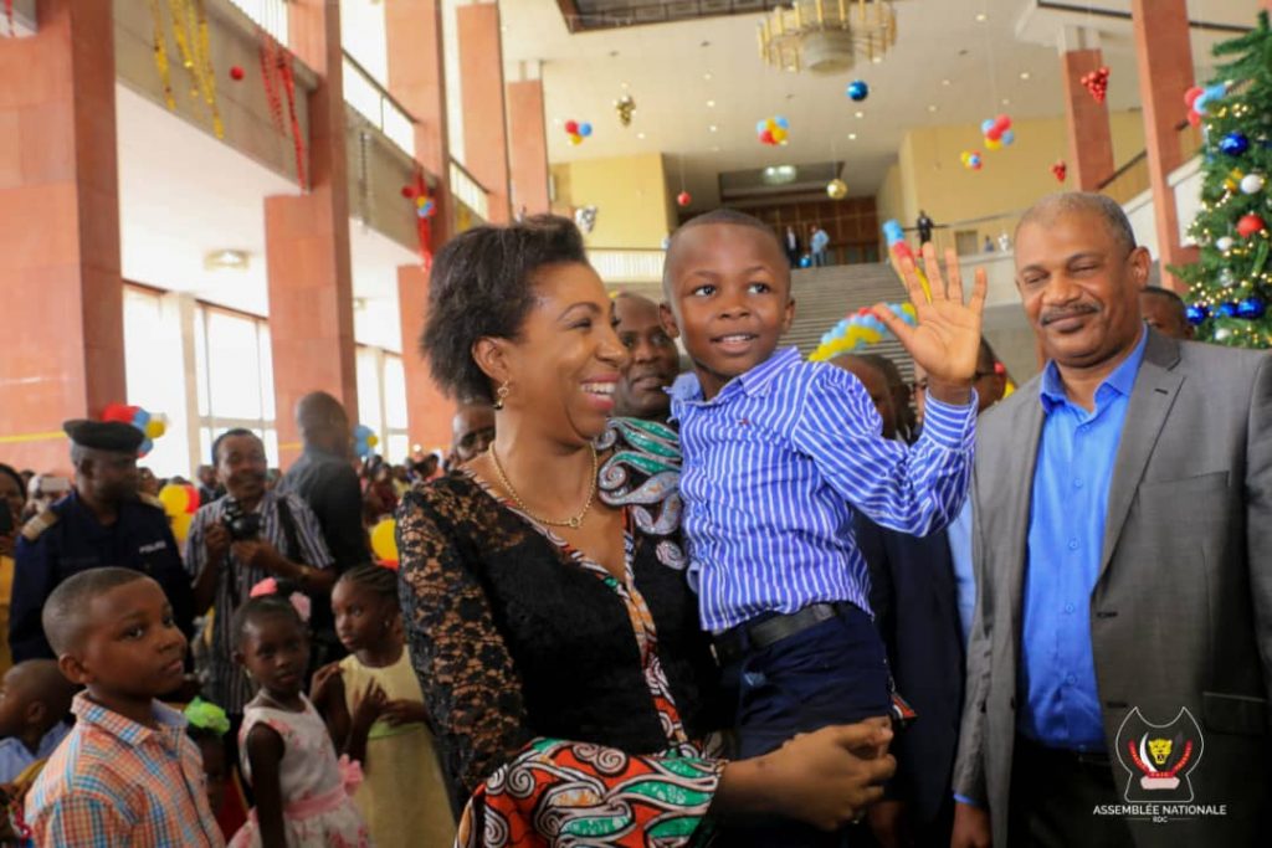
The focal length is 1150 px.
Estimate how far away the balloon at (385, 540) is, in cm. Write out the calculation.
Edges: (385, 516), (389, 564)
Actual span ≈ 21.6 cm
Span in pixels = √((389 - 385)² + (564 - 516)²) = 48 px
Depth = focal length × actual span / span in pixels = 1150 × 21.6 / 48 = 517.5 cm
